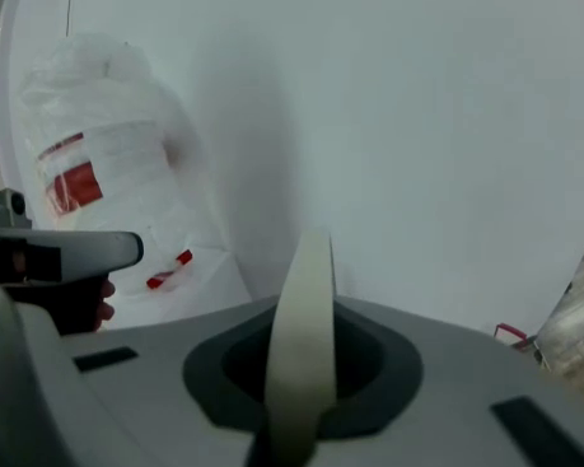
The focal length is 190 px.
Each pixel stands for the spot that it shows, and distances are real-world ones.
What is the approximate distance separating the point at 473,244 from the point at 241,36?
0.657m

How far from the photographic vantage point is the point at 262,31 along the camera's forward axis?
0.218 m

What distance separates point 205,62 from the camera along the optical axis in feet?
0.860

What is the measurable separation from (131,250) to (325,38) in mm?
376

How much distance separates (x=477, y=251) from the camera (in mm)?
351

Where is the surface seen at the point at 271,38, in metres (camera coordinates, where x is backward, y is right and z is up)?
(-0.224, -0.041, 0.325)

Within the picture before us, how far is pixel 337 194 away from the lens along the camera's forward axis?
1.150ft

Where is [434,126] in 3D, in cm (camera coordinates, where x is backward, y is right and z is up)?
(-24.7, 24.7, 17.6)

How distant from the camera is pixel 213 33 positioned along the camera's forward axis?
9.00 inches

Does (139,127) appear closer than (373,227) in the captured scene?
Yes

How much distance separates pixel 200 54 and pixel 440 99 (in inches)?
17.92

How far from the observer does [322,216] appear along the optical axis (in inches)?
15.09

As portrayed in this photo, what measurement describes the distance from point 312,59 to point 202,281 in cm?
46.8

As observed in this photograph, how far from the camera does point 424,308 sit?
47.5 cm

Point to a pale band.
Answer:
(300, 322)

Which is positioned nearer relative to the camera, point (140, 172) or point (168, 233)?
point (140, 172)

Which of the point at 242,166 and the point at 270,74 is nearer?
the point at 270,74

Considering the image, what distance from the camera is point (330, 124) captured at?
28.6 cm
